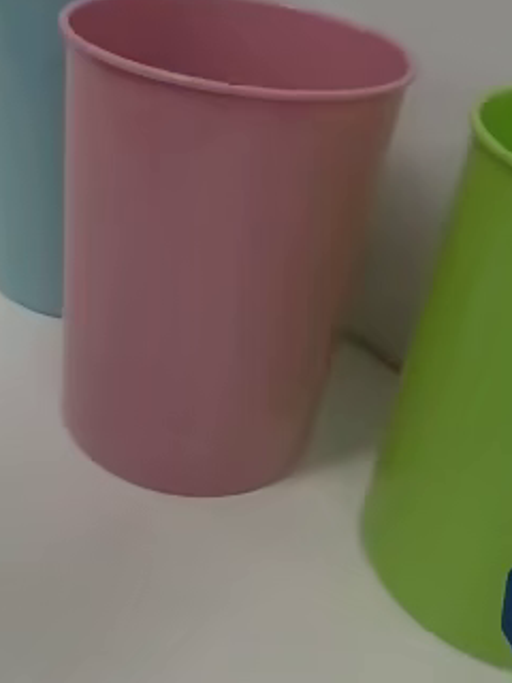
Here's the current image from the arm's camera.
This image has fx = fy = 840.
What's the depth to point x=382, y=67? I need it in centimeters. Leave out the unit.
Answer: 41.9
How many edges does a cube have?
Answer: Twelve edges
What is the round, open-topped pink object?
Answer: It is a pink bin with a rolled rim.
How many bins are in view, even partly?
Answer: Three bins
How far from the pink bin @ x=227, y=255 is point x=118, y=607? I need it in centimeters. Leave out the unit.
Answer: 16.8
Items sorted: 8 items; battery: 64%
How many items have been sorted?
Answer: 8 items
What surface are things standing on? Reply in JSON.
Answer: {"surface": "plain white surface"}
